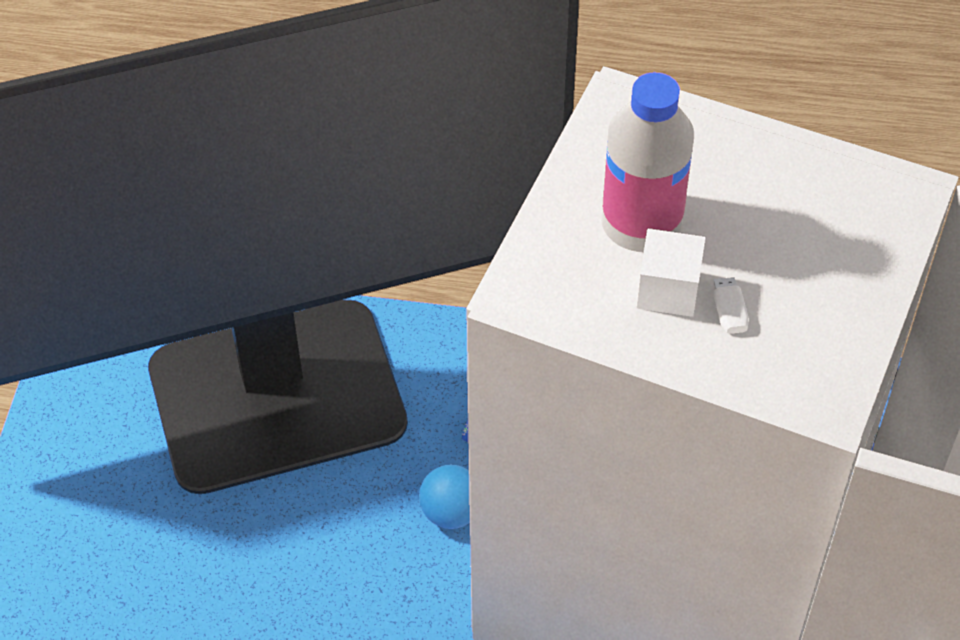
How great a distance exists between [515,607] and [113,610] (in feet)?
1.190

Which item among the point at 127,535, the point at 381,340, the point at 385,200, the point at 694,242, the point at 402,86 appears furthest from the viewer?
the point at 381,340

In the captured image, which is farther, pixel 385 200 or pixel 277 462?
pixel 277 462

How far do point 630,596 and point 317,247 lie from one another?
406mm

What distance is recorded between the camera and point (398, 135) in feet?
4.902

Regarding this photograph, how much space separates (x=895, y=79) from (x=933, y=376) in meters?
1.575

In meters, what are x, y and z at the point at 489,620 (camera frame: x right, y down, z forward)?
(0.008, 0.252, 1.551)

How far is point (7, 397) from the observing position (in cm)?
251.8

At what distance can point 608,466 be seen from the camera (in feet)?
4.203

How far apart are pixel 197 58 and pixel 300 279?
0.970 feet

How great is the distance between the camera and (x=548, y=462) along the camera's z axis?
1.311m

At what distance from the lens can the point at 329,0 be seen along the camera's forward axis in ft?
9.713

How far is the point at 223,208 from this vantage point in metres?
1.499

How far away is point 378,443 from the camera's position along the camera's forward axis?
170.0 cm

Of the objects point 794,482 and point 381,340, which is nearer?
point 794,482

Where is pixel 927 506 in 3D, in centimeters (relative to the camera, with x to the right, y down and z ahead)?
(27.9, 11.6, 115.2)

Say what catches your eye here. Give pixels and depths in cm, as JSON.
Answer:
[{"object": "monitor", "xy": [270, 211], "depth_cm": 152.0}, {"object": "plug", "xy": [730, 305], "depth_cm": 120.2}]

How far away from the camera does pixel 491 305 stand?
47.86 inches
